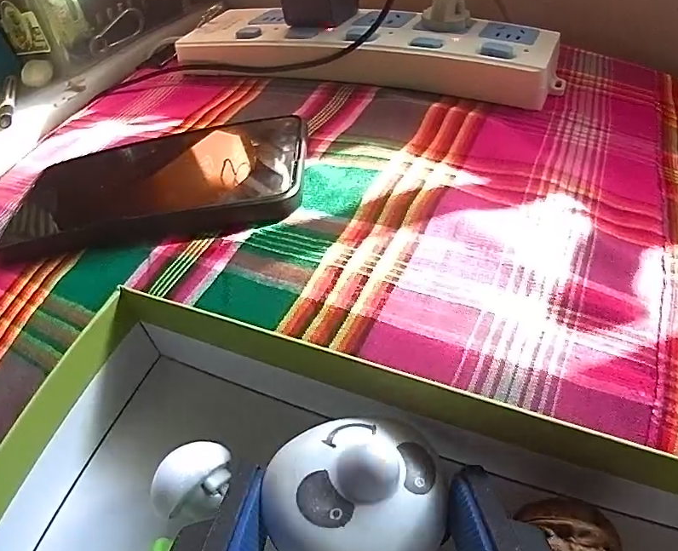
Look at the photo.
Question: What's the camera depth reading for the spot at [166, 5] in inches? Leave out the unit.
Answer: 18.3

Question: How far from the camera would you say the spot at [154, 132] is in inches? Leave out the unit.
Answer: 11.7

Question: Am I right that the spot at [180, 128] is closer to the camera than the spot at [417, 334], or not?
Answer: no

Question: If I'm looking through this camera, how far away is the spot at [550, 61] in inches? Leave out the unit.
Answer: 10.1

